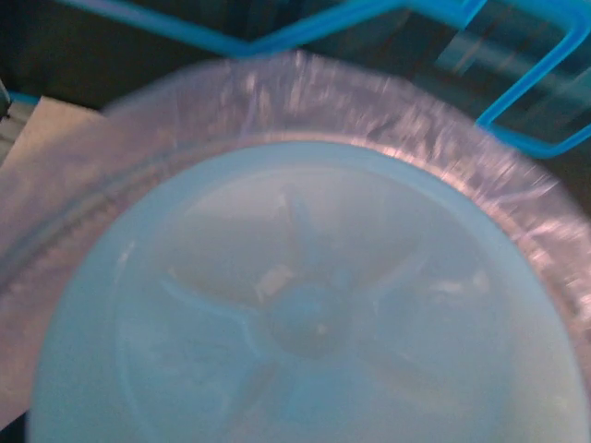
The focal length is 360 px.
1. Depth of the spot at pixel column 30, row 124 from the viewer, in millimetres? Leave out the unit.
405
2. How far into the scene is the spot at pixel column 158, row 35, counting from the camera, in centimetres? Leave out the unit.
34.2
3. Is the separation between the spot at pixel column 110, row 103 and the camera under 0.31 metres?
no
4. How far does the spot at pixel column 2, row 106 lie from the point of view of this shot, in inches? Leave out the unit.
16.4
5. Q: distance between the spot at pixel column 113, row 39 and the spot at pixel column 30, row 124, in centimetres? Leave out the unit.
15.0
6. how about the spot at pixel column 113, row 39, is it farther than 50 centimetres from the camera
no
